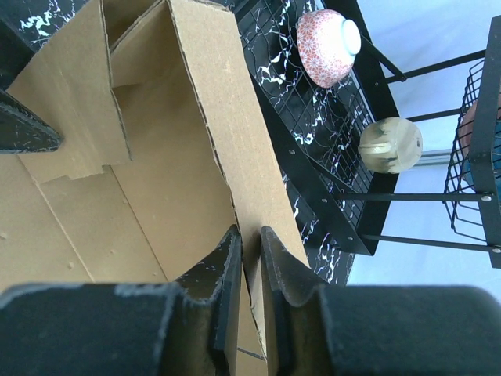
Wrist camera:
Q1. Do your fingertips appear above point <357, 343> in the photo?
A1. Yes

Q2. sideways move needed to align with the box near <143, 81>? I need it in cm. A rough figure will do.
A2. Left 6 cm

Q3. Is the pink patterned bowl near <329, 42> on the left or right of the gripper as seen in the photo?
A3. Right

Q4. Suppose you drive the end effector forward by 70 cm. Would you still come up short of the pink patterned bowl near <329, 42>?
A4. No

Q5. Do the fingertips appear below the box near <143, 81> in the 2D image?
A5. Yes

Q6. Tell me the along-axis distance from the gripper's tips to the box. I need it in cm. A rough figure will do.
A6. 7 cm

